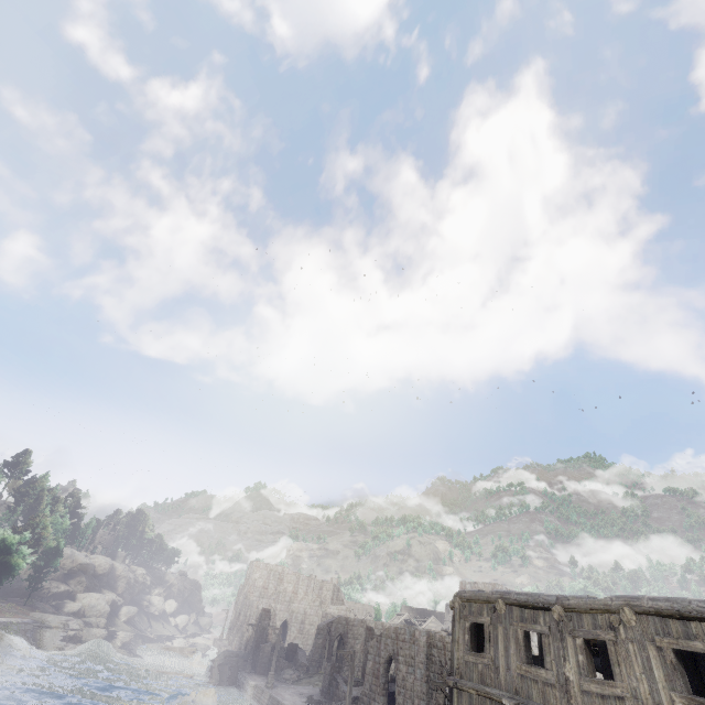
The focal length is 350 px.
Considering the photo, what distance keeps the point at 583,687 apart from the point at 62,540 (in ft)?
282

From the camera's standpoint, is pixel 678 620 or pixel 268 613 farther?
pixel 268 613

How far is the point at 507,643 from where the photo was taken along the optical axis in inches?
500

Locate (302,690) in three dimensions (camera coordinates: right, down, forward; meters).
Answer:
(-5.14, 34.63, 36.16)

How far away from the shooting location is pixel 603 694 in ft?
32.7

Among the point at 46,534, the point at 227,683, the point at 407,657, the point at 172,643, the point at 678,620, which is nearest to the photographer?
the point at 678,620

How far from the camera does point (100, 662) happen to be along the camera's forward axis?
140 feet

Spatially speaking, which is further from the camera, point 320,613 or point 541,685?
point 320,613

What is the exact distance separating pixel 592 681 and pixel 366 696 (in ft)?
96.0

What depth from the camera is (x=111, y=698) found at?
32.4 meters

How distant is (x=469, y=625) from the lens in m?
14.1

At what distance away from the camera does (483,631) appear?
588 inches

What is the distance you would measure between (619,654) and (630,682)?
58 centimetres

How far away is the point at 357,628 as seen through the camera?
164 feet

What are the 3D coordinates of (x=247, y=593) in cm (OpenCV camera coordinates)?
(-1880, 4302, 6300)

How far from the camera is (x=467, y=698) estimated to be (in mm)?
12883

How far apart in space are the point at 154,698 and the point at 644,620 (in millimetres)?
45089

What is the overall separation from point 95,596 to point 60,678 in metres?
57.9

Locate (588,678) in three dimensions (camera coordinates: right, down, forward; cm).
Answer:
(695, 958, 1038)

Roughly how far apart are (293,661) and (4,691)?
103ft

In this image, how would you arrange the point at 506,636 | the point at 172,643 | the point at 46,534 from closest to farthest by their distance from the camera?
the point at 506,636 → the point at 46,534 → the point at 172,643

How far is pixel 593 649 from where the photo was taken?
58.4 feet

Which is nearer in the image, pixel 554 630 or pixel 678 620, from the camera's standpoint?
pixel 678 620
